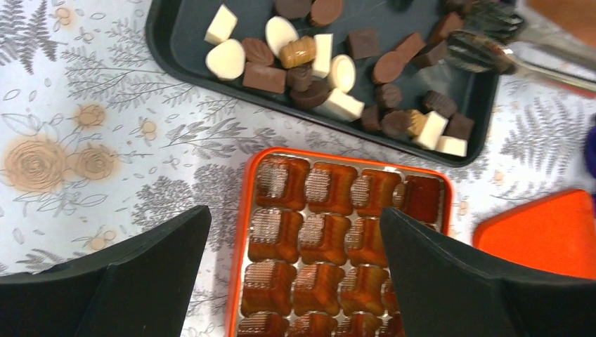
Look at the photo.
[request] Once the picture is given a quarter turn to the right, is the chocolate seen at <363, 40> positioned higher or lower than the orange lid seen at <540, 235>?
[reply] higher
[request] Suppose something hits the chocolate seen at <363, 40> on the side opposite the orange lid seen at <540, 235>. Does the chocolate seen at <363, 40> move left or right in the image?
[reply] right
